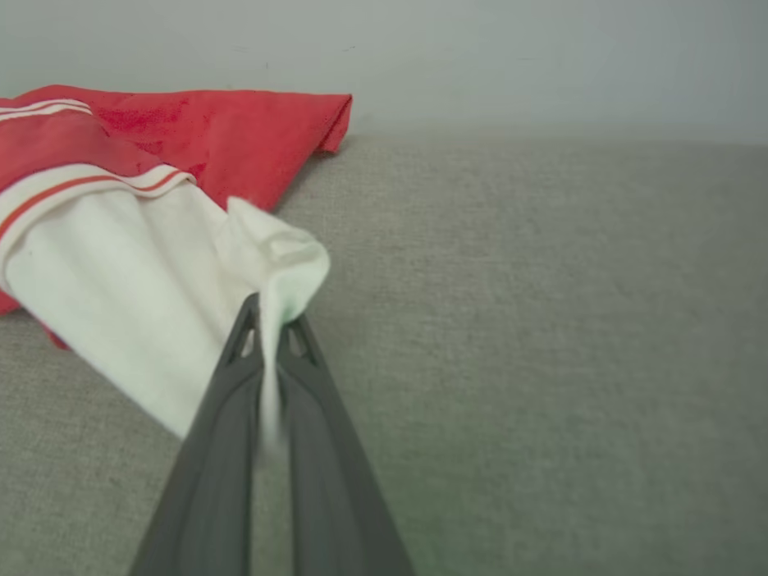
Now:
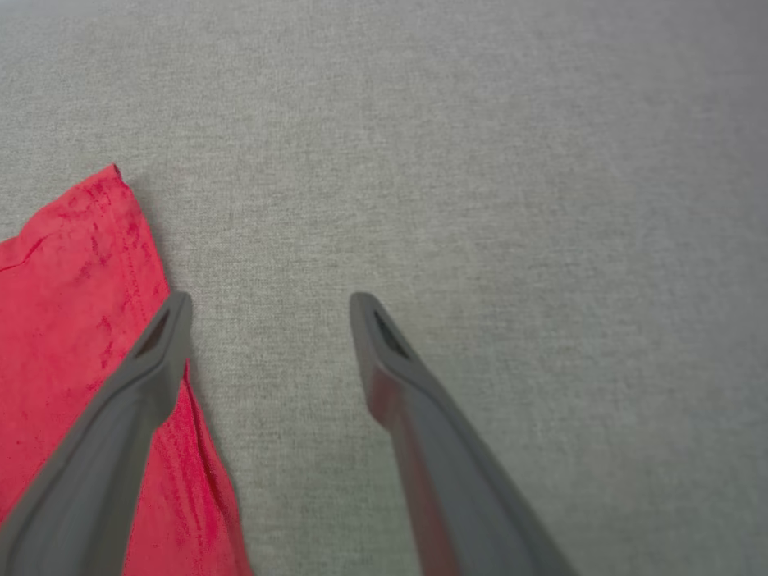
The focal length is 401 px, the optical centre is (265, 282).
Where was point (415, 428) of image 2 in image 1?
on the gripper
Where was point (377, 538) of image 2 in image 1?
out of view
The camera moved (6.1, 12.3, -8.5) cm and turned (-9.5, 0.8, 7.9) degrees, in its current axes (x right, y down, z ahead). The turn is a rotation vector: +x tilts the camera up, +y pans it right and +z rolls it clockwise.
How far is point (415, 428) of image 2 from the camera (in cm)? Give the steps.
In image 1: it moves with the camera, so can't triangulate
Estimated depth ~ 7.0 cm
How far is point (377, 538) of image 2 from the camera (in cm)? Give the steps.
In image 1: out of view, so can't triangulate
Estimated depth ~ 13.2 cm
